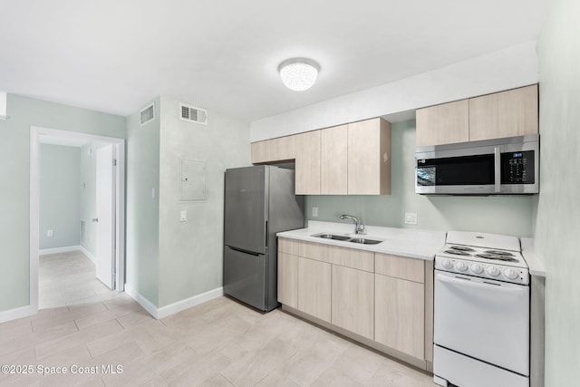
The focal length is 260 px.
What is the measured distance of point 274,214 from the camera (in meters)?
3.04

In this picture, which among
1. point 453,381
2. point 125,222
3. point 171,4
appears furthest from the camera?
point 125,222

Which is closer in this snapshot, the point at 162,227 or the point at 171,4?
the point at 171,4

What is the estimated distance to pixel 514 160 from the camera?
6.05ft

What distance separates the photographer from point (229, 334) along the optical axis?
8.22 feet

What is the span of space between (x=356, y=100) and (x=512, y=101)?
1267mm

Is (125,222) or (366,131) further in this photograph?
(125,222)

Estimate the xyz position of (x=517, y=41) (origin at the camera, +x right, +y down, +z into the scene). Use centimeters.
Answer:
(160, -107, 181)

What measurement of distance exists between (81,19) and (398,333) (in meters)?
3.15

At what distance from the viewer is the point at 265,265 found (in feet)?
9.61

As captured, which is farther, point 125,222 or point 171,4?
point 125,222

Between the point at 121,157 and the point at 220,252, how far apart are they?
188 cm

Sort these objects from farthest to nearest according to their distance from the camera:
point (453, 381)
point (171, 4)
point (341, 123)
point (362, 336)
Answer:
point (341, 123) → point (362, 336) → point (453, 381) → point (171, 4)

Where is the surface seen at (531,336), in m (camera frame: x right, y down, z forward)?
(1.48, 0.88, 1.58)

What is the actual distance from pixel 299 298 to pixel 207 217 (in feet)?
4.93

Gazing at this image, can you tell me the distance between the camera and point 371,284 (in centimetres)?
227

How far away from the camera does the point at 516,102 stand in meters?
1.88

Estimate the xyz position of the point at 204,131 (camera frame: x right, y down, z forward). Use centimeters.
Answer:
(-107, -77, 322)

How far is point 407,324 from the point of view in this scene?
6.74ft

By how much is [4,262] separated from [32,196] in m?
0.72

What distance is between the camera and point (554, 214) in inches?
52.9

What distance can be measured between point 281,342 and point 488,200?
2238 mm

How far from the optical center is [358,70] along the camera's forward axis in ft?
7.34
